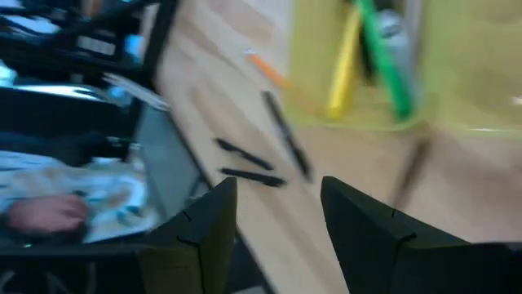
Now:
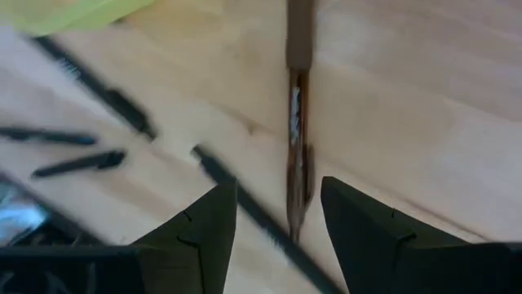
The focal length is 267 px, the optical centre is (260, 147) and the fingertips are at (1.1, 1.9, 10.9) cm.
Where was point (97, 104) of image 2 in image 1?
[285, 151]
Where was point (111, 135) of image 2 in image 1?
[283, 170]
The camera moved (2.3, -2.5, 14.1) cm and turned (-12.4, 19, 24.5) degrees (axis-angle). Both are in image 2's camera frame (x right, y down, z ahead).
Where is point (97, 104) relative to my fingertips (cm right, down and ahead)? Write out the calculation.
Match in image 1: (285, 151)
Lens distortion: small
Without the rotation = (285, 151) rotated by (12.4, -19, -24.5) degrees = (184, 101)
Shift in x = 184 - 97 = 87 px
Pixels from centre = 184 - 260 = -76 px
Depth = (focal length × move right - pixels from centre × move ahead) / shift = (267 × 2.3 - (-76) × 14.1) / 87 = (614.1 - (-1071.6)) / 87 = 1685.7 / 87 = 19.4 cm
Right of the camera = (x - centre x) × depth / focal length = (97 - 260) × 19.4 / 267 = -11.8 cm
Down from the camera = (y - centre y) × depth / focal length = (104 - 147) × 19.4 / 267 = -3.1 cm
From the fingertips = (right, down, depth) - fingertips = (-11.8, -3.1, 19.4) - (1.1, 1.9, 10.9) = (-12.9, -5.0, 8.5) cm
Between the fingers? no
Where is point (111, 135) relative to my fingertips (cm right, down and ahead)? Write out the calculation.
Match in image 1: (283, 170)
Lens distortion: small
Without the rotation = (283, 170) rotated by (12.4, -19, -24.5) degrees = (191, 120)
Shift in x = 191 - 111 = 80 px
Pixels from centre = 191 - 260 = -69 px
Depth = (focal length × move right - pixels from centre × move ahead) / shift = (267 × 2.3 - (-69) × 14.1) / 80 = (614.1 - (-972.9)) / 80 = 1587 / 80 = 19.8 cm
Right of the camera = (x - centre x) × depth / focal length = (111 - 260) × 19.8 / 267 = -11.0 cm
Down from the camera = (y - centre y) × depth / focal length = (135 - 147) × 19.8 / 267 = -0.9 cm
From the fingertips = (right, down, depth) - fingertips = (-11.0, -0.9, 19.8) - (1.1, 1.9, 10.9) = (-12.1, -2.8, 8.9) cm
Between the fingers? no
